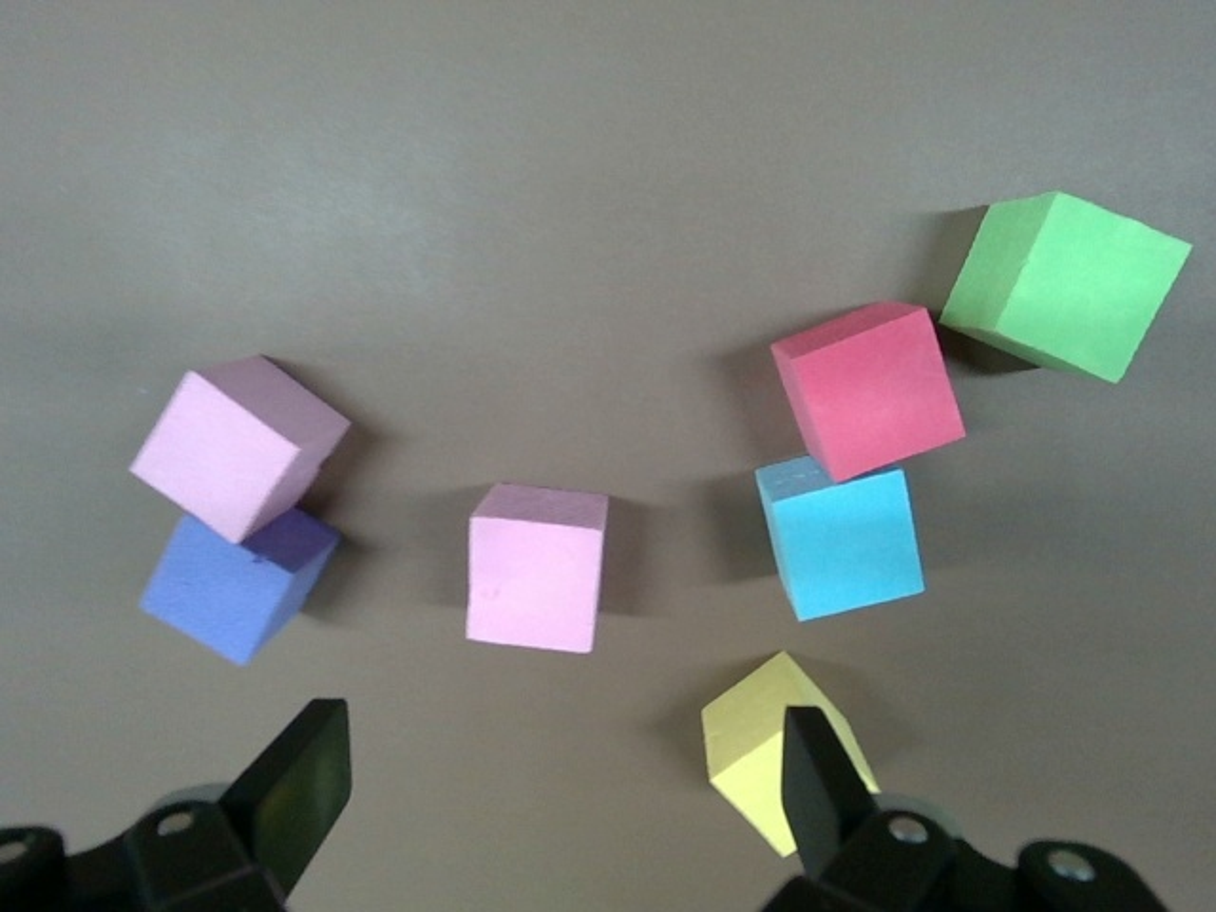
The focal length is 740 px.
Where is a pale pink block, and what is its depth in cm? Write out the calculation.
Location: (534, 536)
Opposite edges: (525, 645), (541, 488)
Apparent size = sqrt((541 - 525)^2 + (645 - 488)^2) = 158 px
True size: about 7.9 cm
Depth = focal length * true size / apparent size = 740 * 7.9 / 158 = 37.0 cm
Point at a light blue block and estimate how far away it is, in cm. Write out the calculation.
Location: (842, 536)
Opposite edges: (774, 545), (910, 513)
Apparent size = sqrt((910 - 774)^2 + (545 - 513)^2) = 140 px
True size: about 6.2 cm
Depth = focal length * true size / apparent size = 740 * 6.2 / 140 = 32.8 cm
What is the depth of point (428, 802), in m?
0.450
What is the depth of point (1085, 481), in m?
0.380
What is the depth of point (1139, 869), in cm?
43.4
